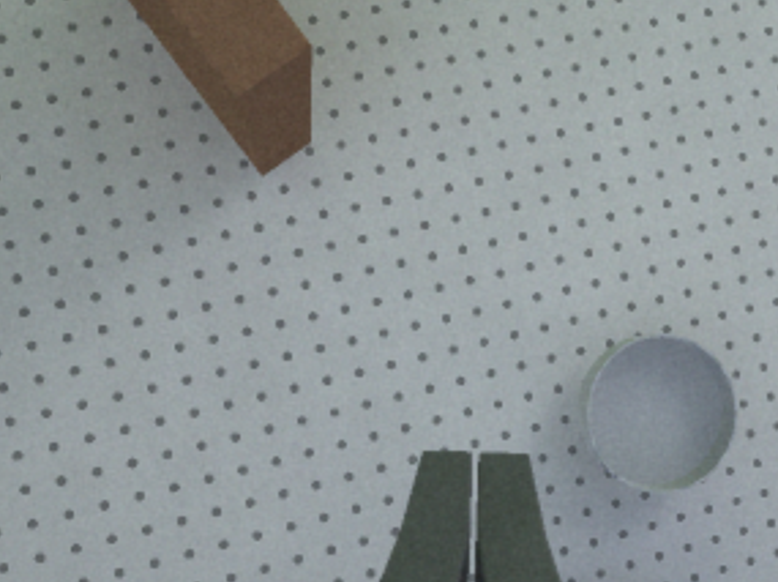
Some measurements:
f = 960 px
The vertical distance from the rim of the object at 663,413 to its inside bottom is 11 mm.
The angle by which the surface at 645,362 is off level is 0°.
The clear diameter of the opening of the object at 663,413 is 56 mm.
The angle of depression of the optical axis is 85°.
